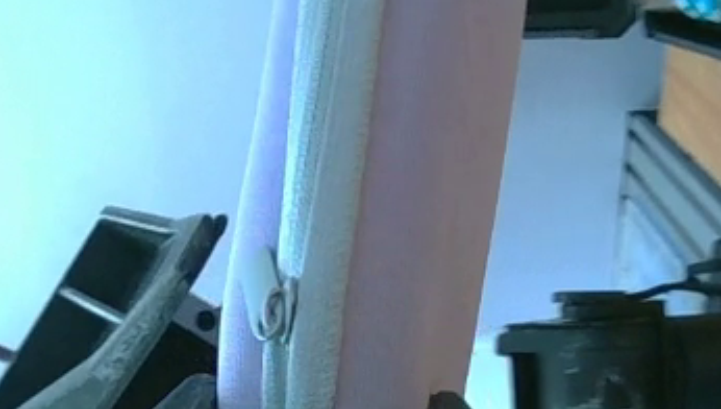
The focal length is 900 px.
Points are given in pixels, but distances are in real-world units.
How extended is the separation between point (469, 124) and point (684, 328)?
1.233ft

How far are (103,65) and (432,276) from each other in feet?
2.096

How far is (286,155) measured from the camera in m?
0.128

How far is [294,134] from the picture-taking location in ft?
0.418

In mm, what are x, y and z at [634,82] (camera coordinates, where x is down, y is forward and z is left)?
(-99, 750, -227)

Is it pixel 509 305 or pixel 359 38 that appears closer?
pixel 359 38

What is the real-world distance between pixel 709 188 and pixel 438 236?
51.5 cm

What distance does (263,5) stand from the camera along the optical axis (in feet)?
2.310

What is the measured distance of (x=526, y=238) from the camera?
80.2cm

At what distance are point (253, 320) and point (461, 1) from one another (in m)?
0.054

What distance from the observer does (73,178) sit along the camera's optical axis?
752 mm

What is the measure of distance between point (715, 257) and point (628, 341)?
0.152 m

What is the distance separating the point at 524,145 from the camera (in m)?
0.769

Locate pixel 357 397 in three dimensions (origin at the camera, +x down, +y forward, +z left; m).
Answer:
(0.027, 0.123, 0.000)

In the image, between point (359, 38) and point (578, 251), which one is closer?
point (359, 38)

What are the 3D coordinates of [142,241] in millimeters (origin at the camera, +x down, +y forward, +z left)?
(9, 225, 55)

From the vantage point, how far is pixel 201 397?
12.8 cm

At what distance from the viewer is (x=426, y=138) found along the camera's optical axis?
12.7 centimetres

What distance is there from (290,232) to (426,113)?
25 mm

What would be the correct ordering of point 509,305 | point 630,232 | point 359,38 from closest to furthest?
point 359,38
point 630,232
point 509,305

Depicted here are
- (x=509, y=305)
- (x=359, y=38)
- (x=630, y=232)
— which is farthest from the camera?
(x=509, y=305)

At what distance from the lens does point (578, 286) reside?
0.821 metres
